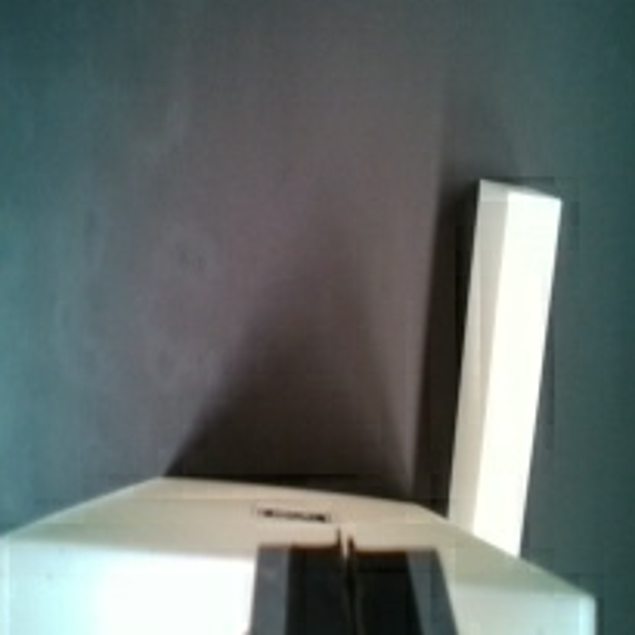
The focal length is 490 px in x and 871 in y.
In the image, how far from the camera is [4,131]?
203mm

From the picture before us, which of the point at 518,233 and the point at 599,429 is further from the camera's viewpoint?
the point at 599,429

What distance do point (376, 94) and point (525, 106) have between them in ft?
0.210

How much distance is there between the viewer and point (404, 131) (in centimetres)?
21.0

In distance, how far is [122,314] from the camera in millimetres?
215

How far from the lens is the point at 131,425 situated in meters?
0.222

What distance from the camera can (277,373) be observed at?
8.72 inches

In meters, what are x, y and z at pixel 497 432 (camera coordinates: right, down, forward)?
(0.072, 0.026, 0.198)

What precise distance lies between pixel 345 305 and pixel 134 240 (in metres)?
0.093

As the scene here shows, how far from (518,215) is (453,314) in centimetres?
4.3

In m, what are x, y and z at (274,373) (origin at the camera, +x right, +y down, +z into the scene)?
(-0.020, 0.014, 0.222)

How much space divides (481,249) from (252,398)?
0.351ft

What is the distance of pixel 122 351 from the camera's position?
0.713ft

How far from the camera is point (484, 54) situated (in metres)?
0.208

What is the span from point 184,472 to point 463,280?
0.447 feet

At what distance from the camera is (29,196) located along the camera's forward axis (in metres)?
0.207

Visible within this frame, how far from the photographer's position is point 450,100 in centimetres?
20.9

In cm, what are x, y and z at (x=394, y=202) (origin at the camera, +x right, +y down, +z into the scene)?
(3.4, -2.8, 21.4)

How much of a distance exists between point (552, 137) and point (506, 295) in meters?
0.053

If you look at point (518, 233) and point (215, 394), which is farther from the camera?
point (215, 394)
